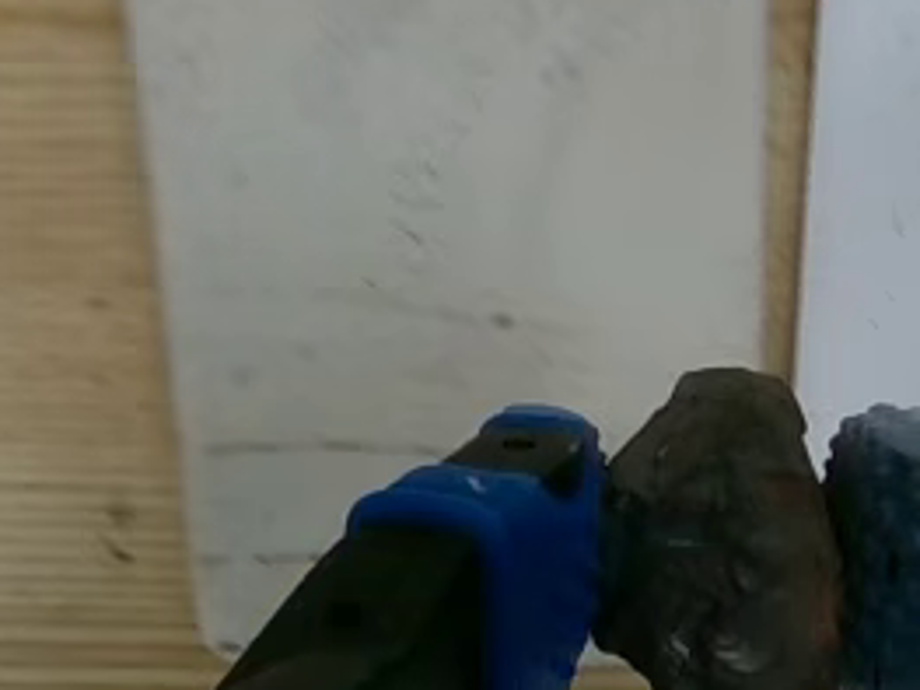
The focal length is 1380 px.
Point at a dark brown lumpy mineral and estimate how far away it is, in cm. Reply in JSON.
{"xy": [718, 562], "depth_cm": 12.7}
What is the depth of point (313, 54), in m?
0.129
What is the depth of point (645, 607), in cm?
13.1
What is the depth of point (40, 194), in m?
0.143
